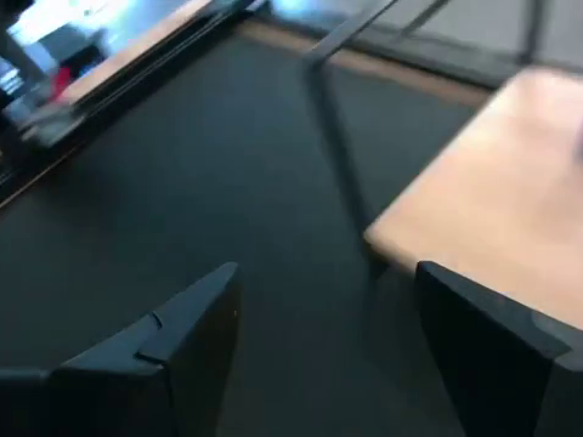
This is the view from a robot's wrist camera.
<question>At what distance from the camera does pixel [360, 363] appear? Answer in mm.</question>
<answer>Roughly 262mm from the viewpoint.</answer>
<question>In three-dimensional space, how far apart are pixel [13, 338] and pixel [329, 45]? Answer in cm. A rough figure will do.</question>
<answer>They're about 39cm apart.</answer>
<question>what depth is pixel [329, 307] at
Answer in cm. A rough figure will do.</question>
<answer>29cm from the camera.</answer>
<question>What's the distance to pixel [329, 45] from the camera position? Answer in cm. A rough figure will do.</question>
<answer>I'd estimate 16cm.</answer>
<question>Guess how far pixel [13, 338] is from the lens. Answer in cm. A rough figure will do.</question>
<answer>37cm or so.</answer>
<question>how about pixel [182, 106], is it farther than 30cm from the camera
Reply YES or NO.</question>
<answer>YES</answer>
